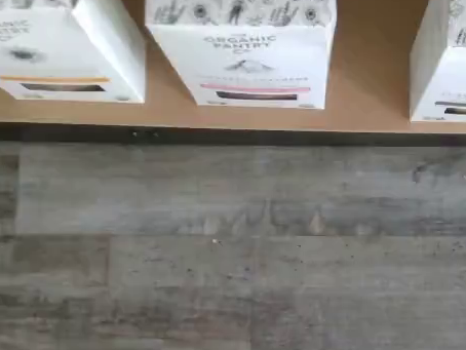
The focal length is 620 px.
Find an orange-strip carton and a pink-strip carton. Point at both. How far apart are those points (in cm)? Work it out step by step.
Orange-strip carton: at (42, 35), depth ≈ 44.1 cm
Pink-strip carton: at (242, 41), depth ≈ 42.3 cm
Difference in the image plane ≈ 14.3 cm
Depth difference = 44.1 - 42.3 = 1.8 cm
Total distance = √(difference in the image plane² + depth difference²) = √(14.3² + 1.8²) = 14.4 cm
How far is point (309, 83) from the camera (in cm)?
50.9
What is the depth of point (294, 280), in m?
0.64
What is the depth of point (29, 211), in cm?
64.7
